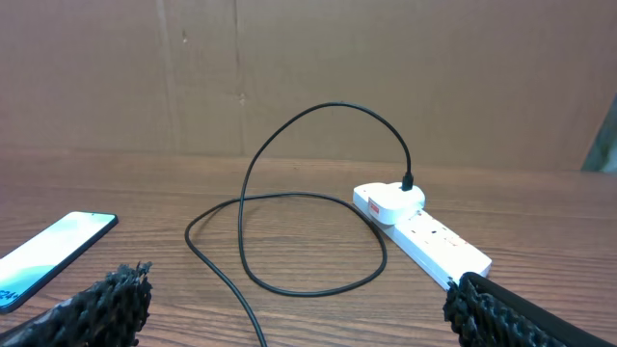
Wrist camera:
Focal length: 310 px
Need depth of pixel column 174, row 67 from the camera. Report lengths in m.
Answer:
0.589
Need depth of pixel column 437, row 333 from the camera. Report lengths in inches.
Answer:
11.2
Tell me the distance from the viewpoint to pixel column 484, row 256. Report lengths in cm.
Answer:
33.8
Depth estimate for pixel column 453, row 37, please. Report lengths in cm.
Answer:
52.3
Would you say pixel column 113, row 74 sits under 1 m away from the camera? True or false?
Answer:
True.
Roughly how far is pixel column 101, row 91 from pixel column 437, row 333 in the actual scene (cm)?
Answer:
69.8
